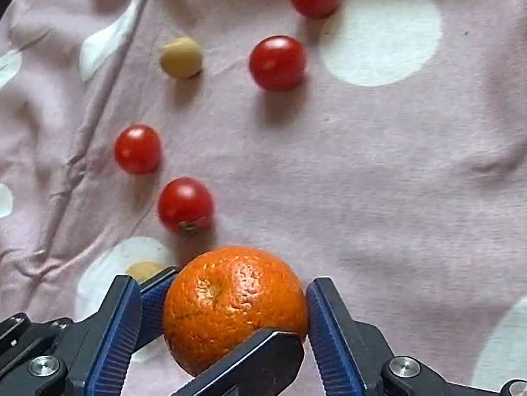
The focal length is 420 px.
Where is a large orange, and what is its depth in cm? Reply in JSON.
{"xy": [231, 291], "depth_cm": 10.7}
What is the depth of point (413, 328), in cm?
13.7
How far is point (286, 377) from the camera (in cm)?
9.5
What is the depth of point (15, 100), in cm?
35.0
